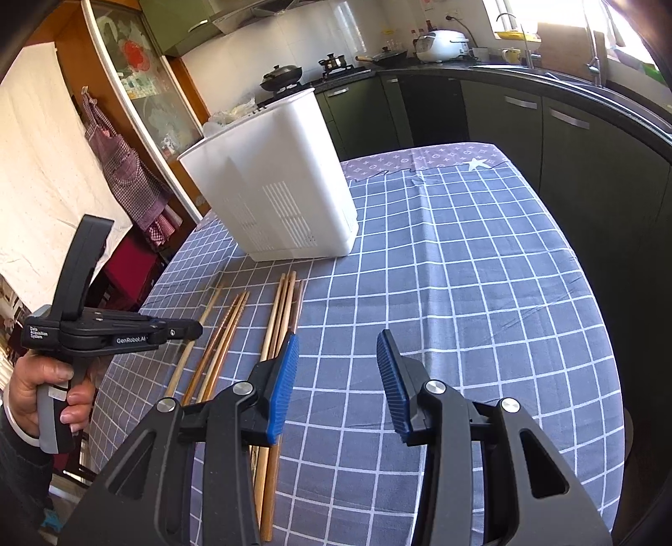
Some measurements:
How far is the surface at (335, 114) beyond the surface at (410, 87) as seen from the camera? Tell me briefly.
Close to 16.9 inches.
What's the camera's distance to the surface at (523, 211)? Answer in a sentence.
It's about 8.4 inches away.
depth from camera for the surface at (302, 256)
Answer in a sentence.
The depth is 10.8 inches.
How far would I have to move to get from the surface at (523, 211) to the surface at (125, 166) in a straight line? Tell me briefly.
Best guess: 56.8 inches.
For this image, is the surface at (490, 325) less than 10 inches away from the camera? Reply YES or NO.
YES
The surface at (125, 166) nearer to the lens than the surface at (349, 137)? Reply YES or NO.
YES
